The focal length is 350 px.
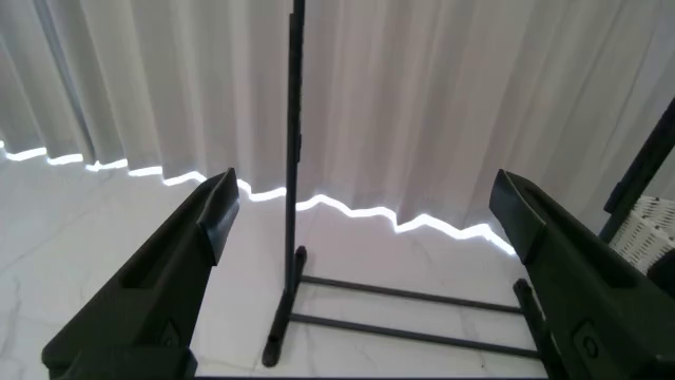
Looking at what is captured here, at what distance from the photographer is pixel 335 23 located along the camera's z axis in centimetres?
112.8

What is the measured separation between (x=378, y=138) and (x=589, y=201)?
77.8cm

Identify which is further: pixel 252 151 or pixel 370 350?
pixel 252 151

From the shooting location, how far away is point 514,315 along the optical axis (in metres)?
1.002

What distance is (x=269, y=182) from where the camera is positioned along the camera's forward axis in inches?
56.81

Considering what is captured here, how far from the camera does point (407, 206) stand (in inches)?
53.44

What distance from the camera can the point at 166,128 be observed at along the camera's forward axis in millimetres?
1428

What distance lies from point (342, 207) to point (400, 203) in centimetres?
23.2

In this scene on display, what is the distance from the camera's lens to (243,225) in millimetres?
1240

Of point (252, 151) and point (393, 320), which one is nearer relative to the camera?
point (393, 320)

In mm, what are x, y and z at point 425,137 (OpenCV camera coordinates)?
(317, -189, 1209)

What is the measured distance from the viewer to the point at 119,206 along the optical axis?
1.276 m

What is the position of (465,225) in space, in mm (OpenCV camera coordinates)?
(506, 133, 1333)

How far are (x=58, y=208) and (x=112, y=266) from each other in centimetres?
42.8

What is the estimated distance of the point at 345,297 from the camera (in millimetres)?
1007

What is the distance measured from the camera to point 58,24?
4.025ft

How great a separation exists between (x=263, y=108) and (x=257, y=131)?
0.093 meters

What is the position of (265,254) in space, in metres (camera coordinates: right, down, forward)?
(-0.232, 0.210, 1.126)

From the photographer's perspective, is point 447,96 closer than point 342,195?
Yes

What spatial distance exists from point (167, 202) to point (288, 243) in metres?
0.726

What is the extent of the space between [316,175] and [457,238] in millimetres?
602
